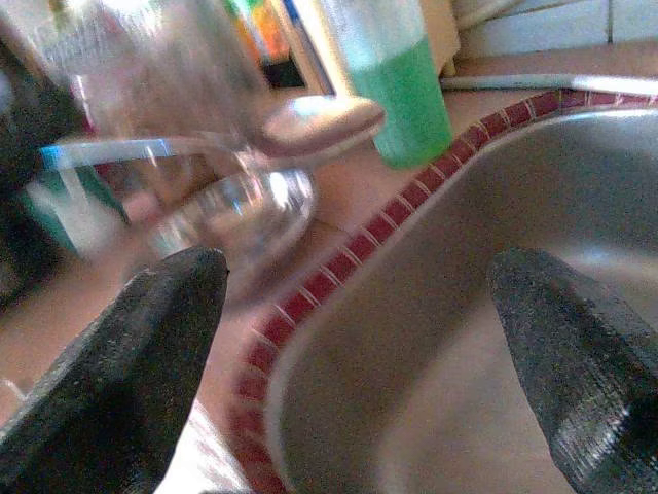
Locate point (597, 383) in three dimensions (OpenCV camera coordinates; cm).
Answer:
(4.2, 2.2, 6.3)

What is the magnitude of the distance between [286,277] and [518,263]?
7.91 inches

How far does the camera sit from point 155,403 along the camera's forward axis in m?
0.065

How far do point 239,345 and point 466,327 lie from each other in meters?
0.197

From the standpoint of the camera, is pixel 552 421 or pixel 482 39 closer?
pixel 552 421

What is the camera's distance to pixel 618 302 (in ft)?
0.231

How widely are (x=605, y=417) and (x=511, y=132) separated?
293 mm

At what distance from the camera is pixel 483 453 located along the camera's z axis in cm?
29.0

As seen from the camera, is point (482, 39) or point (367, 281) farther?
point (482, 39)

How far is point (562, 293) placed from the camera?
2.88 inches

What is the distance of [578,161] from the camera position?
1.004 feet

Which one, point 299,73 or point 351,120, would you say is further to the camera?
point 299,73

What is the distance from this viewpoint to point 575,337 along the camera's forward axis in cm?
6.8

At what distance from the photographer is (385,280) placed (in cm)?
28.6

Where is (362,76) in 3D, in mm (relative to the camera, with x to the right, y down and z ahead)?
(25, -112, 281)

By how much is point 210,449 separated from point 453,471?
0.626ft

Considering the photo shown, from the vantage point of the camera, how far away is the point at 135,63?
0.388 meters

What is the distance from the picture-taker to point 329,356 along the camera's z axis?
0.266 m

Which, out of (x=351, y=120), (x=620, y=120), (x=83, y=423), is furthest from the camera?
(x=620, y=120)

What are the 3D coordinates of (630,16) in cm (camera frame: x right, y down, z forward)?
(23.1, -16.8, 30.8)

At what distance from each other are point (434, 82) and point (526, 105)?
3.32 inches

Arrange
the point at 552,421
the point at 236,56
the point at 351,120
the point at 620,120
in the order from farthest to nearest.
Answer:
the point at 236,56 > the point at 620,120 > the point at 351,120 > the point at 552,421

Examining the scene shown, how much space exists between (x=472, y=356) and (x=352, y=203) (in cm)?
16.2
